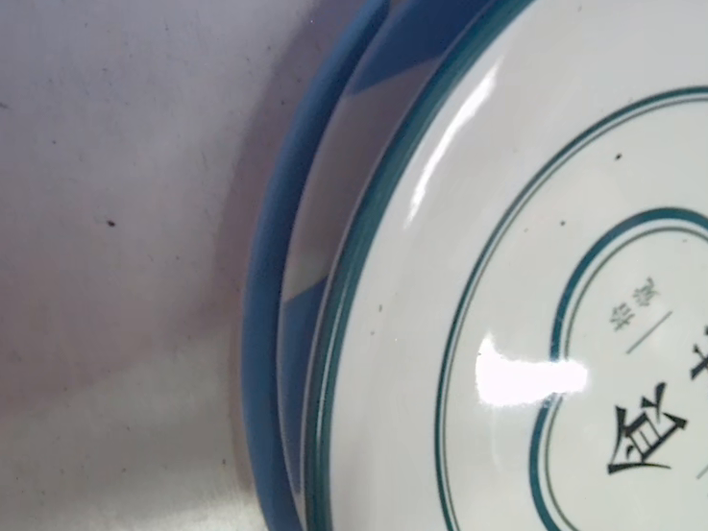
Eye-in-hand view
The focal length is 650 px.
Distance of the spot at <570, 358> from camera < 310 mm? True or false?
True
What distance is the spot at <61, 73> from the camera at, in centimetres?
About 12.1 cm
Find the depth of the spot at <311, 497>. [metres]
About 0.107 m
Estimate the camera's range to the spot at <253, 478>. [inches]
About 5.5 in
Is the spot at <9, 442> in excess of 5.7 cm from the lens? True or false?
True
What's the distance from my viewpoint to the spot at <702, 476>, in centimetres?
About 15.6 cm
